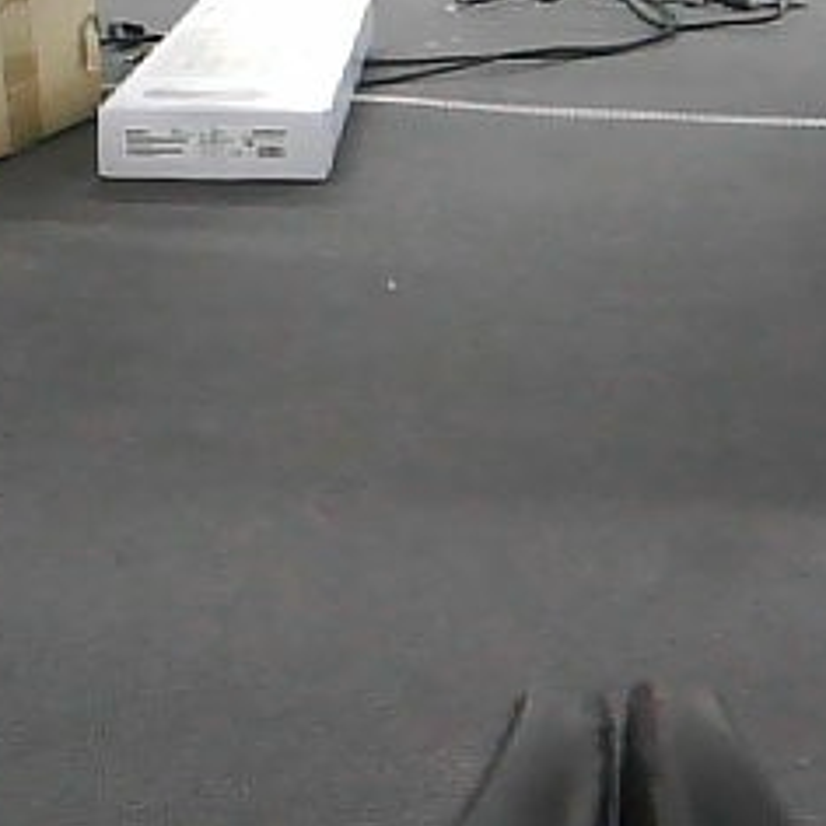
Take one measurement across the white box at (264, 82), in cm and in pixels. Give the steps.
Physical size: about 14.7 cm
Opposite edges: (124, 82), (355, 82)
Size in the image = 355 - 124 = 231 px
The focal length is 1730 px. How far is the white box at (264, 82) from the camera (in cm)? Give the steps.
Depth = focal length * physical size / size in the image = 1730 * 14.7 / 231 = 110.1 cm
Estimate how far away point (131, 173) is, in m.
1.05
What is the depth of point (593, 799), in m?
0.10
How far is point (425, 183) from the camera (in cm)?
107.3
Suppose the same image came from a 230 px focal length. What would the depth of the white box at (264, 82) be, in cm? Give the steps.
Depth = focal length * physical size / size in the image = 230 * 14.7 / 231 = 14.6 cm
